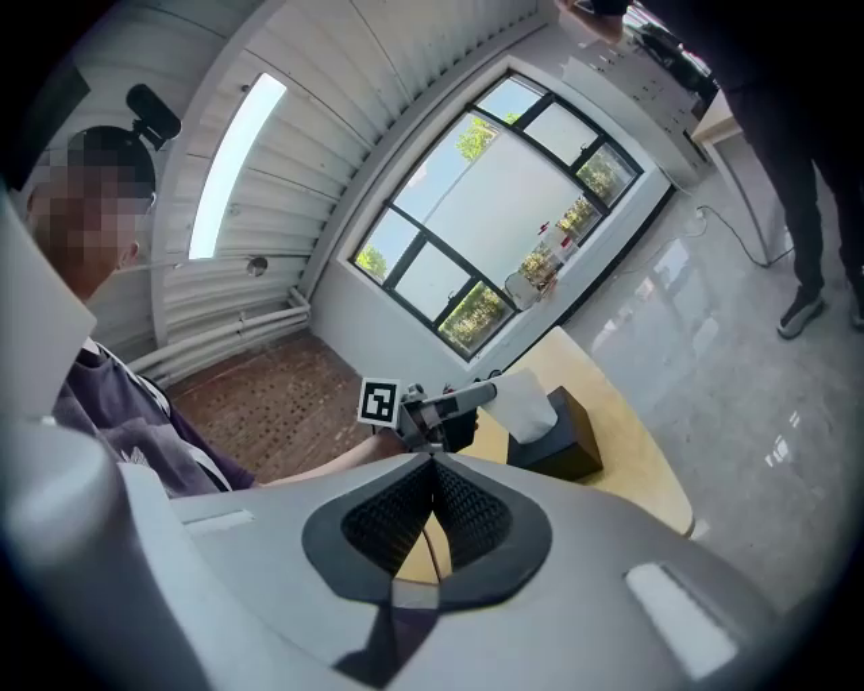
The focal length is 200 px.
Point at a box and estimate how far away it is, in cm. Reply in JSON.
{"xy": [564, 452], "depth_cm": 20.2}
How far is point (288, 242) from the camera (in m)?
1.787
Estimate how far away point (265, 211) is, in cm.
128.6
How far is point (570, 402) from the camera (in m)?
0.256
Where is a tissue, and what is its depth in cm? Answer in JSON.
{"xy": [520, 406], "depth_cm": 25.9}
